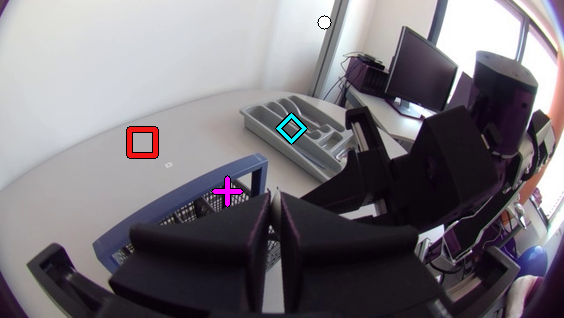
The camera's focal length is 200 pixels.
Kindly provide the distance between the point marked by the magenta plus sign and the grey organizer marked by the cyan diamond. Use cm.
Around 33.4 cm.
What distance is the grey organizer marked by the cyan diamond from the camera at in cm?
Around 60.5 cm.
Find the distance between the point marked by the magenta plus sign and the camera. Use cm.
Around 32.6 cm.
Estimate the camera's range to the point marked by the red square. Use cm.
Around 48.6 cm.
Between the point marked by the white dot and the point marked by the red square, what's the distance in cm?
Around 120.4 cm.
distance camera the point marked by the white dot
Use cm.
Around 108.3 cm.
